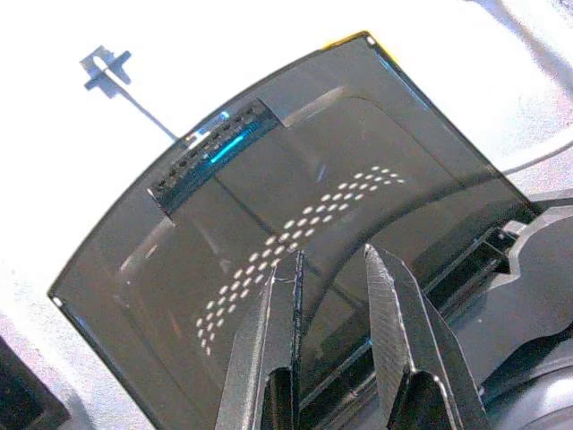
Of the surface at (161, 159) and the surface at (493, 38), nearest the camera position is the surface at (161, 159).
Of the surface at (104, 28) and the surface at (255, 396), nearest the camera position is the surface at (255, 396).
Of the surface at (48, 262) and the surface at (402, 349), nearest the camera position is the surface at (402, 349).
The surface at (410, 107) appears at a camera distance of 39.6 cm.
